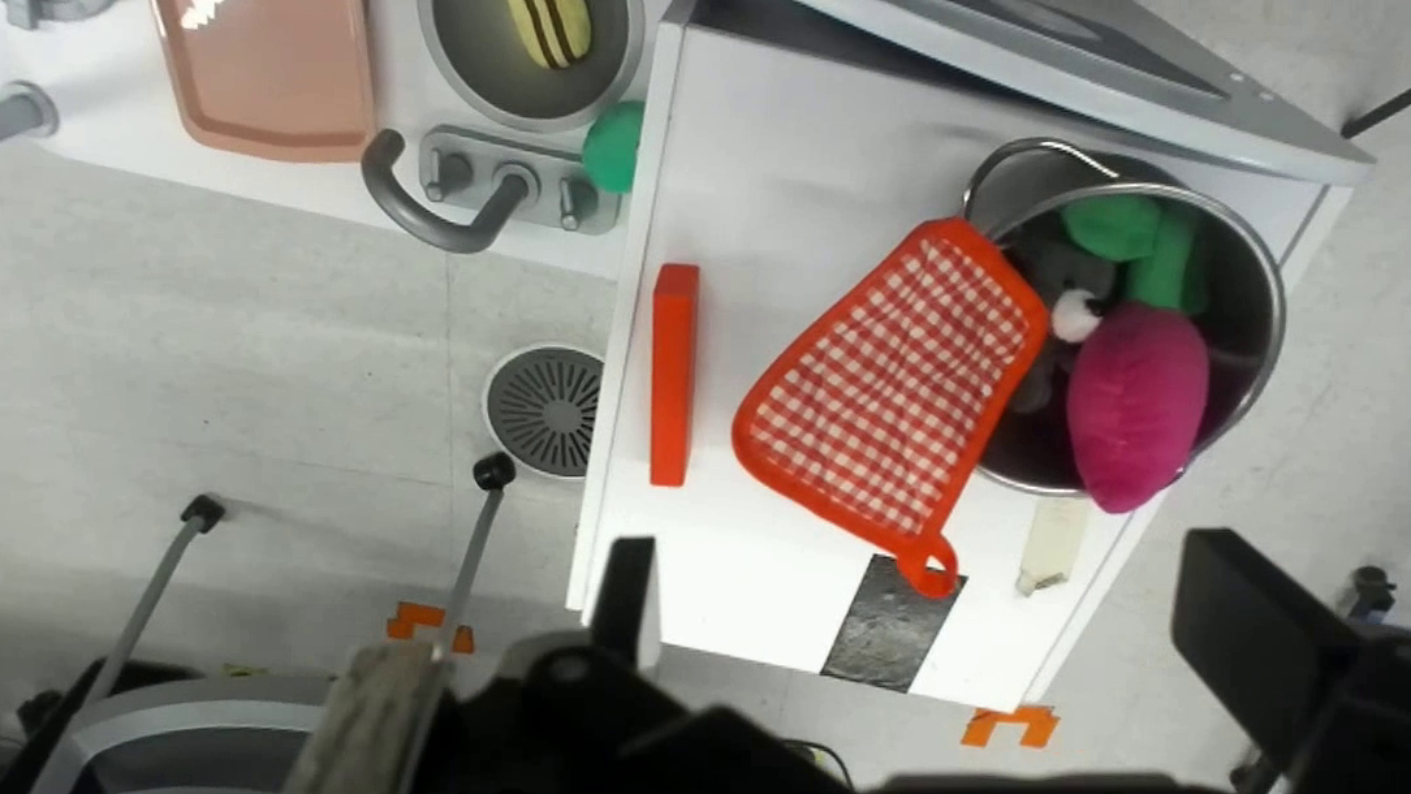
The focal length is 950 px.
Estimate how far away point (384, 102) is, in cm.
72.5
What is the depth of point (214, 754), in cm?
118.5
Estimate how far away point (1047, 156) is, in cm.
31.9
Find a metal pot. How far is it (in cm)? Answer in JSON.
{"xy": [1243, 306], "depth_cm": 33.5}
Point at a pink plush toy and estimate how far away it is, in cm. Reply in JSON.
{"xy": [1139, 396], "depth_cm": 32.2}
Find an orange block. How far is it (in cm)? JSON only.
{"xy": [674, 375], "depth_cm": 37.8}
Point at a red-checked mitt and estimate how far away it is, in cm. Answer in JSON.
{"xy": [893, 391], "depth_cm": 33.1}
